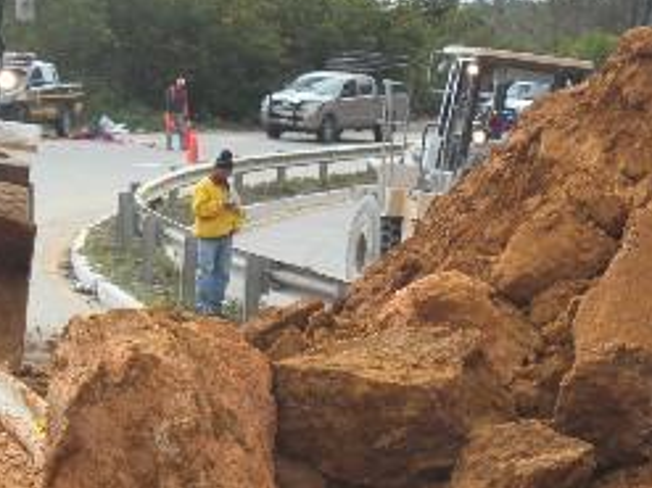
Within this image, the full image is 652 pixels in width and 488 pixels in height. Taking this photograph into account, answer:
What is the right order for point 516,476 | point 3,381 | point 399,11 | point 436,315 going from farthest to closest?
1. point 399,11
2. point 3,381
3. point 436,315
4. point 516,476

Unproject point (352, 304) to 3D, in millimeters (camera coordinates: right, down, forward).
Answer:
(121, 279, 10997)

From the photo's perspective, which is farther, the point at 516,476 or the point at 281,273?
the point at 281,273

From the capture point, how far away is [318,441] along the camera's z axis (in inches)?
333

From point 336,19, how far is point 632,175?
202 ft

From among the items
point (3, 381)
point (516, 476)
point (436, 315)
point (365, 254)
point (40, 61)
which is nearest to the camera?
point (516, 476)

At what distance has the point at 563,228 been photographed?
958 centimetres

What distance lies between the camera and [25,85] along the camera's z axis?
819 inches

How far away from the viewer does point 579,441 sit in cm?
797

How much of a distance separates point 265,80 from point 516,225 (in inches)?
2292

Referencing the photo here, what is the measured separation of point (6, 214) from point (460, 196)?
249 inches

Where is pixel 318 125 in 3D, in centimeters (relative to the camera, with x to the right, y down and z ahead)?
(-19, -283, 5697)

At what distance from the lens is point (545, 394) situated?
8560 millimetres

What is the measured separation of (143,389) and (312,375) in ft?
2.33

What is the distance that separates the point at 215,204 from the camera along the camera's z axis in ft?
69.0

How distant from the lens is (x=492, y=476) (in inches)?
308

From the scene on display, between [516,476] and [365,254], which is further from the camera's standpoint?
[365,254]

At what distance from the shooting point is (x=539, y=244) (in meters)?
9.56

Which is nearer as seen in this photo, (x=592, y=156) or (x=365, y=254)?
(x=592, y=156)

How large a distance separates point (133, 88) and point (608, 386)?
6093 cm

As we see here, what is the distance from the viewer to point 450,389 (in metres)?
8.22

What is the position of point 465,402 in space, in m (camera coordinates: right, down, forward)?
(0.48, 0.55, 8.30)

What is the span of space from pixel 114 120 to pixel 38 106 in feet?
27.3
